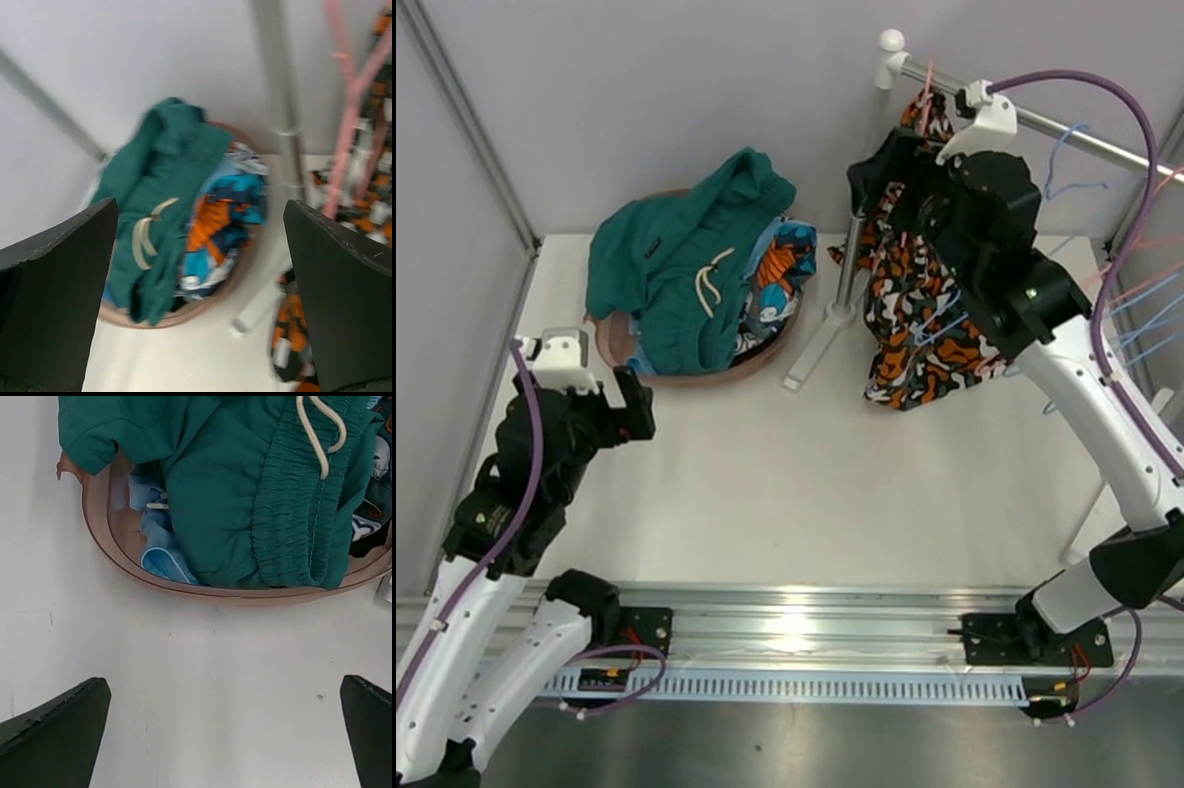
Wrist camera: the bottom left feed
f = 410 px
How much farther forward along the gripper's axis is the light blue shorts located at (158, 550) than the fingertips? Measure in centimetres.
19.4 cm.
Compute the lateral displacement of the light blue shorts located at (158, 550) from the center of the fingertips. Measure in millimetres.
Left 53 mm.
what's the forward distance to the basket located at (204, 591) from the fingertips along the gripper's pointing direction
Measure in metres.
0.151 m.
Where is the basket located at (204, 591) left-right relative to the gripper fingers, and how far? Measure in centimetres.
Left 1.2 cm.
